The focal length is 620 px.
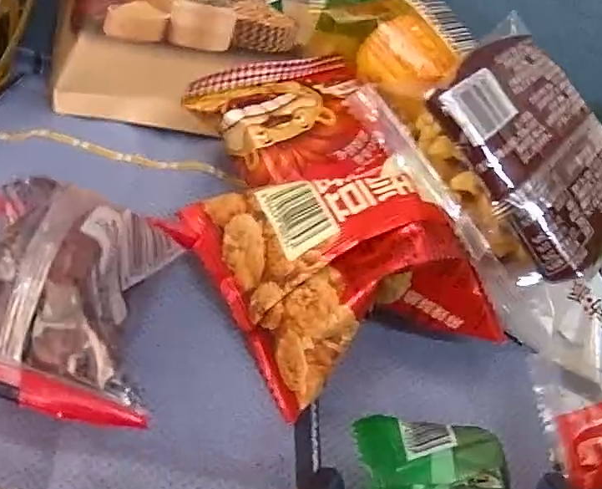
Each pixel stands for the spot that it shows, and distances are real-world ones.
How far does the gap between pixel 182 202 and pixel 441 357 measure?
11.4cm

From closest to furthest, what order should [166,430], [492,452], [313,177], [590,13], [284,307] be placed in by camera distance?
[492,452] < [166,430] < [284,307] < [313,177] < [590,13]

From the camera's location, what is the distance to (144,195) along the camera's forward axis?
0.239 m

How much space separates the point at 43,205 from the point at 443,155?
12.2 centimetres

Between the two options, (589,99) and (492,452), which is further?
(589,99)

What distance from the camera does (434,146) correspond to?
0.197m

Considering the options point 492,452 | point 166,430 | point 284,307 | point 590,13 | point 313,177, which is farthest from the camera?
point 590,13

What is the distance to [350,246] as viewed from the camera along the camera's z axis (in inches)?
7.21

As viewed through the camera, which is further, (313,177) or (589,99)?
(589,99)

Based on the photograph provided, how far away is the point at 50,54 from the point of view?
0.305 metres

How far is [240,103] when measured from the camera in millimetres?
240

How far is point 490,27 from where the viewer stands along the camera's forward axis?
0.327m

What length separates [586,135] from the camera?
215 millimetres

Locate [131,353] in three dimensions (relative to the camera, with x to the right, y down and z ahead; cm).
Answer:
(-5.2, 3.1, 18.1)

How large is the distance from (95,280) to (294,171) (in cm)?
9.5

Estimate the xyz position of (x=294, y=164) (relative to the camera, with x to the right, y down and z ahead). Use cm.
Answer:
(-0.3, -3.0, 23.0)

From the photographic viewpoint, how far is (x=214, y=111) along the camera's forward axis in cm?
23.9

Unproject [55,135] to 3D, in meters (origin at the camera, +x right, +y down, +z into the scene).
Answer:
(-0.109, -0.049, 0.255)

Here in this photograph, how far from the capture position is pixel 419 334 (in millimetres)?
218

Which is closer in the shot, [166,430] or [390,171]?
[166,430]

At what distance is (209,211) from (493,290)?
10.1 centimetres

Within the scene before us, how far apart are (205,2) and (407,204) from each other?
0.440 ft
